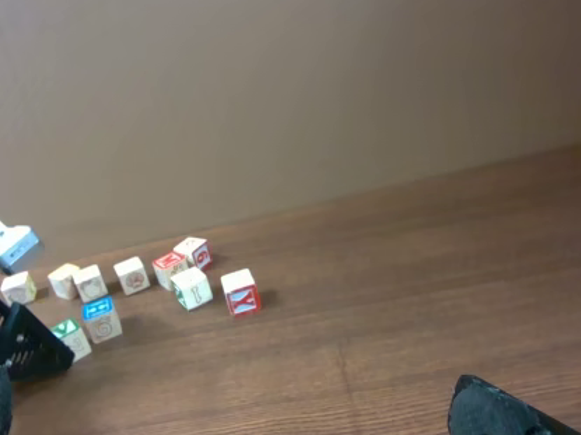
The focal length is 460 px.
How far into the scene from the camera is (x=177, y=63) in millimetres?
546

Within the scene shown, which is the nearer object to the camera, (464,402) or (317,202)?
(464,402)

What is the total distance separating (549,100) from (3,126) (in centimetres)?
70.9

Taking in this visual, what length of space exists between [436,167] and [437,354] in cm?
36.3

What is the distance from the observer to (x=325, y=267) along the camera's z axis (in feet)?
1.592

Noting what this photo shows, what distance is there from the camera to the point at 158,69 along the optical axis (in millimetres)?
544

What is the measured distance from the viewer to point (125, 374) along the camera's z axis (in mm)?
380

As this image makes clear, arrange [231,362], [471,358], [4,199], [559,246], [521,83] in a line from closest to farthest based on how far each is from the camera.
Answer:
[471,358] < [231,362] < [559,246] < [4,199] < [521,83]

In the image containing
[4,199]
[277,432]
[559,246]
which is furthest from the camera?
[4,199]

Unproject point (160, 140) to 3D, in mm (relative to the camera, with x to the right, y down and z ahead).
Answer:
(-170, -101, 580)

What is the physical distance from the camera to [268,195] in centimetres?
63.3

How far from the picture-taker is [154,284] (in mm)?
514

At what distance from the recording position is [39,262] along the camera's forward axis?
616mm

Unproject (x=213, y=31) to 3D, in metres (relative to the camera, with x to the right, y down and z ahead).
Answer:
(-0.092, -0.222, 0.539)

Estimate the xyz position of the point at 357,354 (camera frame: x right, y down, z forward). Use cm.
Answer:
(5.1, 10.7, 36.1)

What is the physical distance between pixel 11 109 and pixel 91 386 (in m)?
0.372

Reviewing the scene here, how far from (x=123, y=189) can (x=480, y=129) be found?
0.486m

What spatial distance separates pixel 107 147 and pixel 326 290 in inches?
13.47

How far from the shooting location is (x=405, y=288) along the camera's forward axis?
1.410ft

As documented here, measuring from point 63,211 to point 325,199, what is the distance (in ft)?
1.198

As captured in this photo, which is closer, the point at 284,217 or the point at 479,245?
the point at 479,245

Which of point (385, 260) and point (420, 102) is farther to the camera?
point (420, 102)

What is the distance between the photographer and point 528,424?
7.6 centimetres
